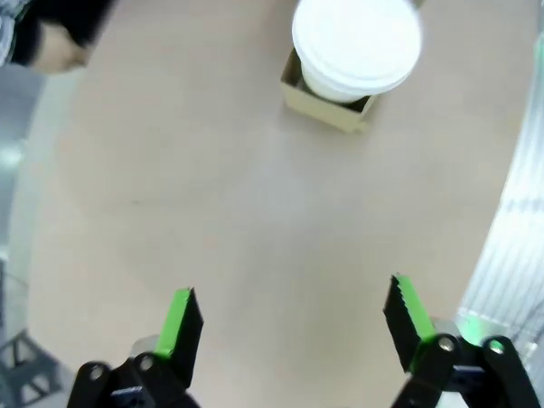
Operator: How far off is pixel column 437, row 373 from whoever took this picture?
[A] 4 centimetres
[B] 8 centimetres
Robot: B
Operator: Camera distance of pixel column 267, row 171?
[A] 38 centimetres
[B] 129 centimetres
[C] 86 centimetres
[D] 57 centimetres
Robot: A
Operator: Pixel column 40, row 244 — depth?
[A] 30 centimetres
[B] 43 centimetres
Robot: B
